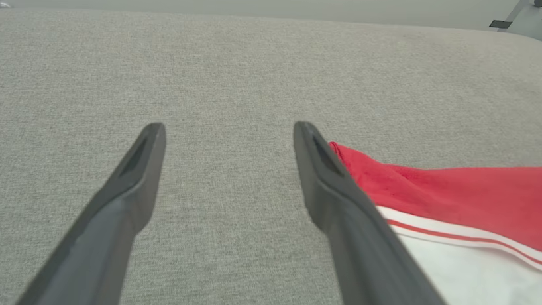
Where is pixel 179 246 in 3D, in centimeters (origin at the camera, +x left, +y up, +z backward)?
(5.8, -6.0, -20.7)

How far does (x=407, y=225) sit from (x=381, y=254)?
187 millimetres

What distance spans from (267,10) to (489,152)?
1.664 ft

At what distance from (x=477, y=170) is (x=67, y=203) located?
32.3 centimetres

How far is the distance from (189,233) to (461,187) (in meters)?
0.214

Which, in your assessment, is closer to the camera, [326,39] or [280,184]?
[280,184]

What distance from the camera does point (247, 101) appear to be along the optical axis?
30.2 centimetres

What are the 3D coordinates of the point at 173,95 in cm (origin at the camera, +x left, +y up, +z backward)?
(8.9, 5.3, -28.5)

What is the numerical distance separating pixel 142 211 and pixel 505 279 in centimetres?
25.3

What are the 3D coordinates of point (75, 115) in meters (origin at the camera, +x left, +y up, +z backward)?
(0.162, 0.029, -0.244)

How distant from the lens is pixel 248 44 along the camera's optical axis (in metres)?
0.375

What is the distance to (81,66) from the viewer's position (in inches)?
11.11

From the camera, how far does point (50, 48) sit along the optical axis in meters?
0.292

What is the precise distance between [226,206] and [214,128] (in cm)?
7.1

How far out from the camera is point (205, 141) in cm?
26.0

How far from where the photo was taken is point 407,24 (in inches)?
31.75

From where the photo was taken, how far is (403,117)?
0.341 metres

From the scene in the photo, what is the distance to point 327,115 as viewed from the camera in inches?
12.41

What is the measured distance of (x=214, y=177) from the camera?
0.242 meters

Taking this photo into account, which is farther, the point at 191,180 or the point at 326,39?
the point at 326,39

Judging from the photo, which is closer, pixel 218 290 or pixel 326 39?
pixel 218 290

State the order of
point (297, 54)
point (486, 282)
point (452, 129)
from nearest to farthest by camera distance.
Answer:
point (486, 282)
point (452, 129)
point (297, 54)

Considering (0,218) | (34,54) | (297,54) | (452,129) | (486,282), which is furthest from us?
(297,54)
